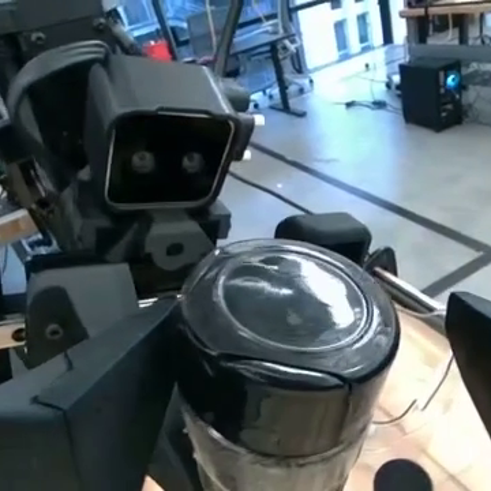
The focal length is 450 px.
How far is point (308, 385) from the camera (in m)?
0.072
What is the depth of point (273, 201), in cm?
307.9
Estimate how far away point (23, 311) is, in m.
0.144
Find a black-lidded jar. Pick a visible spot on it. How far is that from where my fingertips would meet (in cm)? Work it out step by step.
Where the fingertips would meet: pixel (328, 318), depth: about 10.9 cm
Black-lidded jar: pixel (291, 319), depth: about 8.5 cm
Ahead = object depth - fingertip depth = 8.5 - 10.9 = -2.4 cm
Right of the fingertips: about -0.9 cm
Down from the fingertips: about -0.4 cm
Total distance = sqrt(ahead^2 + right^2 + down^2) = sqrt((-2.4)^2 + (-0.9)^2 + (-0.4)^2) = 2.6 cm
